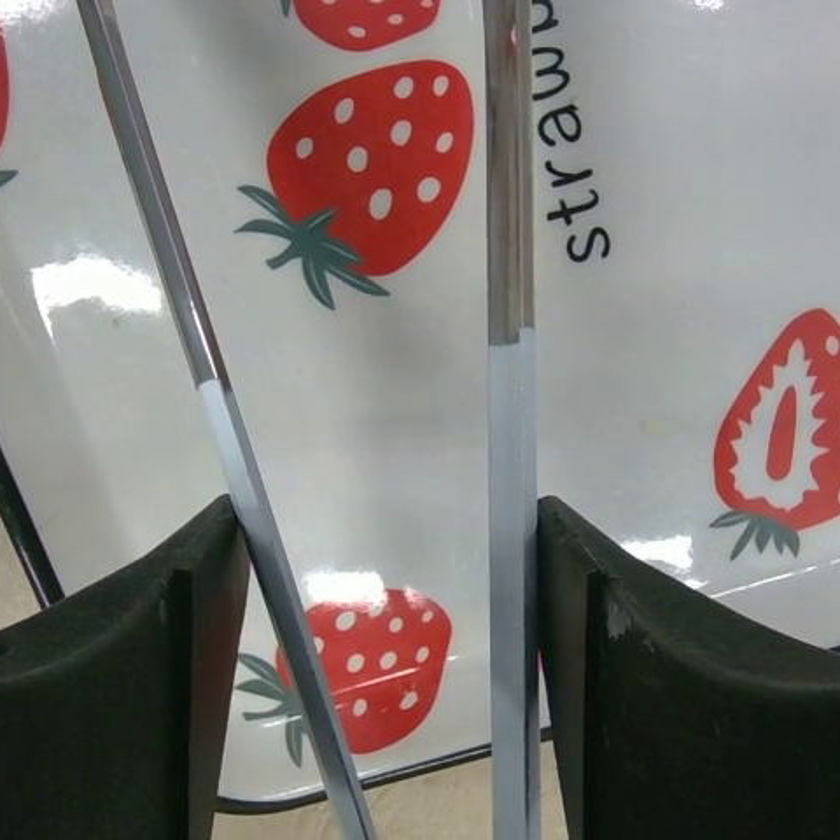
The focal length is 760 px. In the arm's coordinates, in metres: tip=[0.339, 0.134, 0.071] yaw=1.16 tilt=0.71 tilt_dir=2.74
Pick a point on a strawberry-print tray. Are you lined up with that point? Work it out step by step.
Strawberry-print tray: at (800, 429)
Where the gripper would land if lowered straight down: (394, 450)
Offset right in the picture ≈ 0.111 m
Offset up in the picture ≈ 0.006 m
Picture right, in the arm's axes = (cos(yaw), sin(yaw)) = (cos(1.16), sin(1.16)) = (0.399, 0.917)
Picture up, in the arm's axes = (-sin(yaw), cos(yaw)) = (-0.917, 0.399)
Move = offset right × picture right + offset up × picture up = 0.111 × (0.399, 0.917) + 0.006 × (-0.917, 0.399) = (0.039, 0.104) m
Goal = tip + move = (0.339, 0.134) + (0.039, 0.104) = (0.378, 0.238) m
Distance to move = √(0.039² + 0.104²) = 0.111 m
Lined up (within 0.02 m)? 0.111 ≥ 0.02, so no
